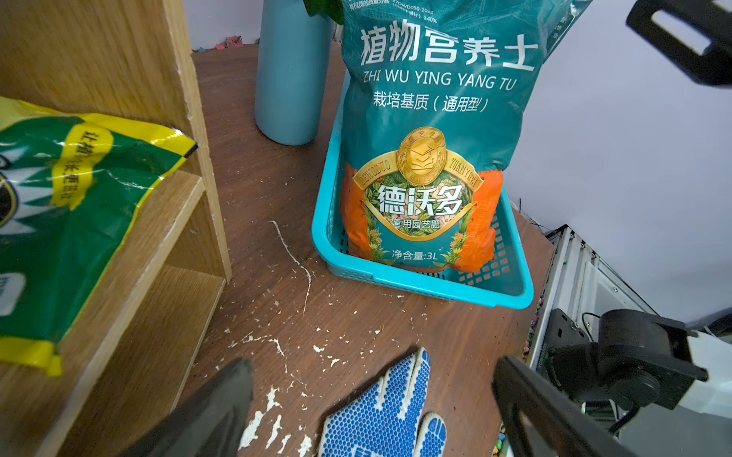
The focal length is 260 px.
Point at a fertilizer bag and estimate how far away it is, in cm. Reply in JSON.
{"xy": [424, 131], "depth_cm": 24.1}
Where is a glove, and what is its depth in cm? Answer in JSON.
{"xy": [387, 407], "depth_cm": 26.7}
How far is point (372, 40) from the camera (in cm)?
22.5
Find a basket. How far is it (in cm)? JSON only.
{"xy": [415, 283], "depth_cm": 25.2}
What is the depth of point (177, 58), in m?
0.10
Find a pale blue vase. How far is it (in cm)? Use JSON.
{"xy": [291, 79], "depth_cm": 33.5}
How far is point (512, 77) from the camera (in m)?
0.23
